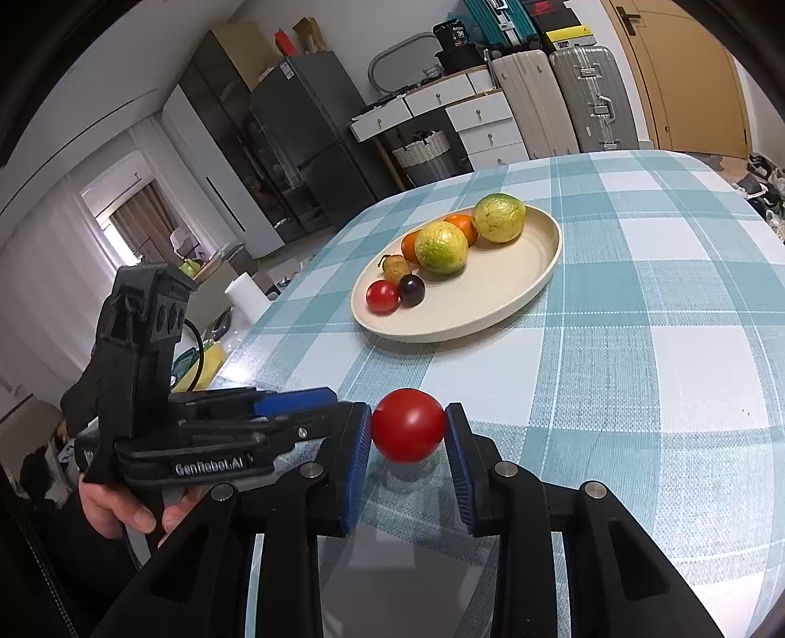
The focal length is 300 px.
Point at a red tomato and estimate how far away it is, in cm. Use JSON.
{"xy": [407, 421], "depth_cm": 11.0}
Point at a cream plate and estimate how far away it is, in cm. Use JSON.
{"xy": [503, 278], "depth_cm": 24.0}
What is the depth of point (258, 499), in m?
0.06
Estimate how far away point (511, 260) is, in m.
0.25
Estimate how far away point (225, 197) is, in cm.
256.6
